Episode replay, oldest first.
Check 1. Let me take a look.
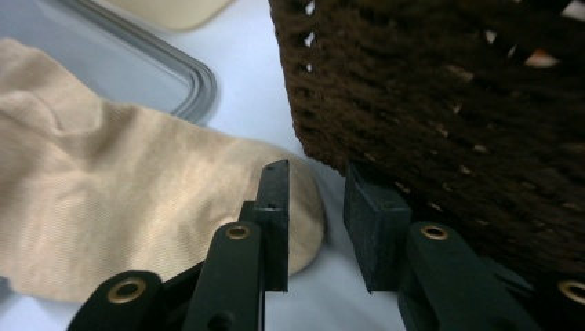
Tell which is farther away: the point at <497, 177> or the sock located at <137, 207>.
The sock located at <137, 207>

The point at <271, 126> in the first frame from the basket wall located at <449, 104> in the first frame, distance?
~0.094 m

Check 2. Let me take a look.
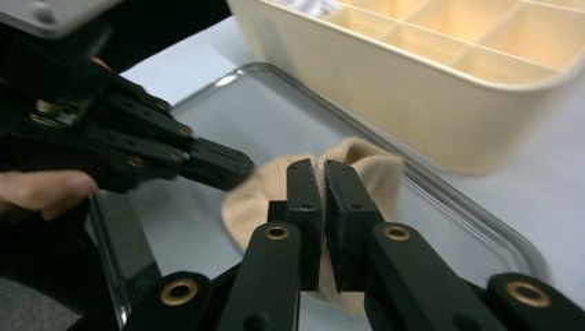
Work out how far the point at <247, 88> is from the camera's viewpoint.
~0.295 m

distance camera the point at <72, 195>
~0.145 m

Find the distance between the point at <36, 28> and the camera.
~0.121 m

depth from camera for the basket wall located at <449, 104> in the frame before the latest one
~0.075 m

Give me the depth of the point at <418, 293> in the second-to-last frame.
~0.063 m

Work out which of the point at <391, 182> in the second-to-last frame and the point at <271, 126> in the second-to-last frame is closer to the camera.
The point at <391, 182> in the second-to-last frame

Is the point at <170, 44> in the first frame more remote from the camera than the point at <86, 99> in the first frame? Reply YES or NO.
YES

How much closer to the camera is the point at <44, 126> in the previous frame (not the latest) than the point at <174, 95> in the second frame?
0.189 m

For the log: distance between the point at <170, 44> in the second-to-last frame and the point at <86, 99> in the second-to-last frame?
~0.061 m

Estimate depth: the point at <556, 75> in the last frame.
~0.127 m

